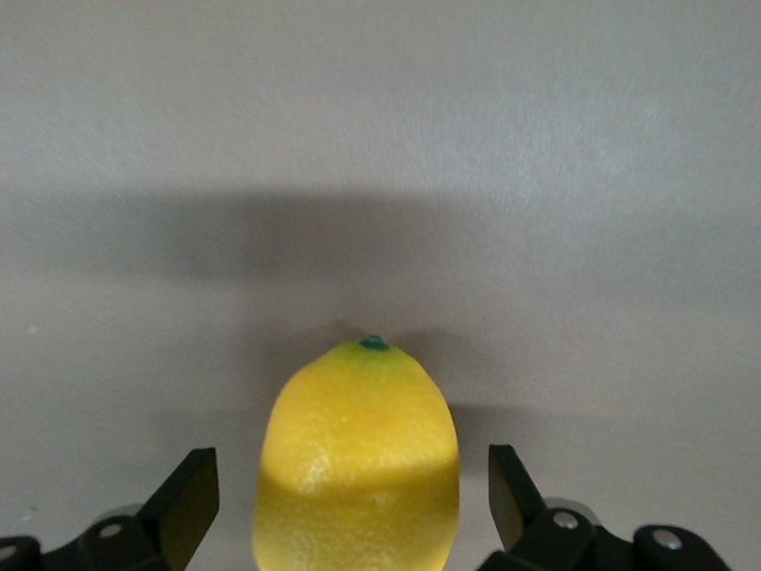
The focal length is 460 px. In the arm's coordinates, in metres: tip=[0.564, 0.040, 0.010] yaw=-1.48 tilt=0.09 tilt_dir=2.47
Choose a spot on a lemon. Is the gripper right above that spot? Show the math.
Lemon: at (358, 490)
Going straight down, the gripper lands at: (353, 454)
Offset right in the picture ≈ 0.007 m
Offset up in the picture ≈ 0.016 m, ignoring height (the point only appears below the landing spot because of the viewpoint)
Picture right, in the arm's axes = (cos(yaw), sin(yaw)) = (cos(-1.48), sin(-1.48)) = (0.091, -0.996)
Picture up, in the arm's axes = (-sin(yaw), cos(yaw)) = (0.996, 0.091)
Move = offset right × picture right + offset up × picture up = 0.007 × (0.091, -0.996) + 0.016 × (0.996, 0.091) = (0.017, -0.006) m
Target = tip + move = (0.564, 0.040) + (0.017, -0.006) = (0.581, 0.034) m
Distance to move = √(0.017² + (-0.006)²) = 0.018 m
Lined up (within 0.02 m)? 0.018 < 0.02, so yes
